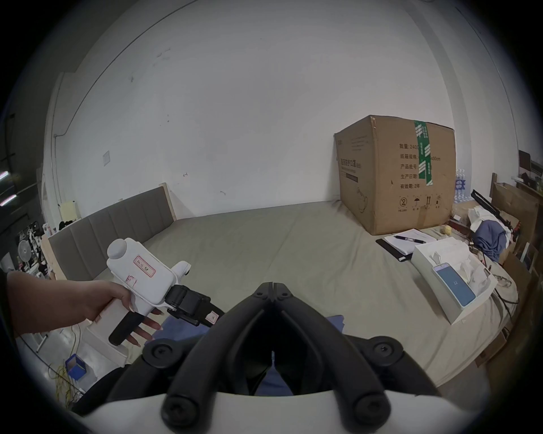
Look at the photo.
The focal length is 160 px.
Distance of the point at (327, 146) from the lens (cm)?

105.8

Distance of the point at (186, 156) from the lens (cm)?

121.2

Distance of the point at (245, 307) from the lens (cm)?

7.7

Distance of the point at (372, 233) from the lens (cm)?

61.3

Distance of the point at (173, 283) from the lens (cm)?

20.2

Distance of the point at (329, 128) from the lens (cm)?

100.6

